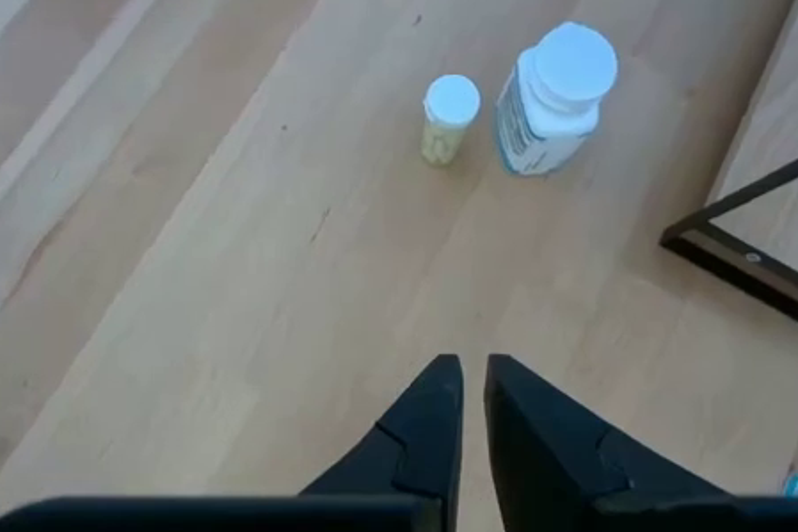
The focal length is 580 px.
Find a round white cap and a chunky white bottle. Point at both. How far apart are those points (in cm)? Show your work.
Round white cap: at (452, 102), depth ≈ 28.2 cm
Chunky white bottle: at (562, 79), depth ≈ 26.7 cm
Difference across the image ≈ 5.1 cm
Depth difference = 28.2 - 26.7 = 1.5 cm
Straight-line distance = √(difference across the image² + depth difference²) = √(5.1² + 1.5²) = 5.3 cm
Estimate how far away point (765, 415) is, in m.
0.334
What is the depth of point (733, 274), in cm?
33.7
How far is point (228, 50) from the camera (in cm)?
33.7
